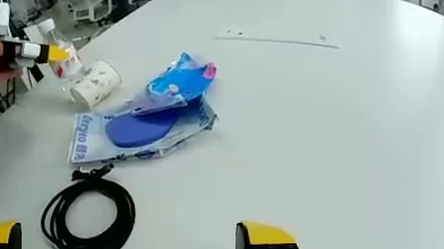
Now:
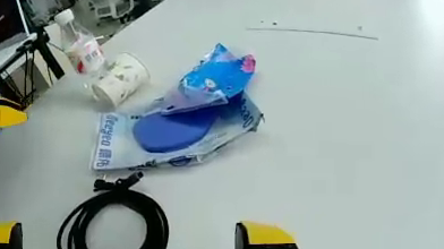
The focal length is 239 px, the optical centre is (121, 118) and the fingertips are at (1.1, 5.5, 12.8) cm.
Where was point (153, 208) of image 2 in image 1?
[122, 194]
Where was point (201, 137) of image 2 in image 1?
[164, 134]
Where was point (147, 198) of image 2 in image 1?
[118, 186]
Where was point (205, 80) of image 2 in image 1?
[169, 85]
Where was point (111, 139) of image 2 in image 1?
[87, 136]
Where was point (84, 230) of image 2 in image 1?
[64, 213]
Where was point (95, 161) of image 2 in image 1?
[73, 155]
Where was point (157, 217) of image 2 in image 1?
[126, 201]
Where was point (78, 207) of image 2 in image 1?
[58, 194]
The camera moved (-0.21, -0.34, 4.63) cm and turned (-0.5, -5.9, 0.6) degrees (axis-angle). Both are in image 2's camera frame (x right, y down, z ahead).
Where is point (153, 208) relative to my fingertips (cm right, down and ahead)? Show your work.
Match in image 1: (122, 194)
Lens distortion: too large to triangulate
Depth ≈ 21.7 cm
Right of the camera ≈ 3.0 cm
Down from the camera ≈ 8.6 cm
Offset = (right, down, depth) - fingertips = (3.0, 8.6, 21.7) - (1.1, 5.5, 12.8) = (1.9, 3.1, 8.9) cm
Between the fingers? no
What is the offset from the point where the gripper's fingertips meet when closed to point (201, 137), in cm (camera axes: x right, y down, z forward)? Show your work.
Match in image 1: (164, 134)
Lens distortion: too large to triangulate
Depth ≈ 26.1 cm
Right of the camera ≈ 9.0 cm
Down from the camera ≈ 2.1 cm
Offset = (right, down, depth) - fingertips = (9.0, 2.1, 26.1) - (1.1, 5.5, 12.8) = (7.9, -3.4, 13.3) cm
Between the fingers? no
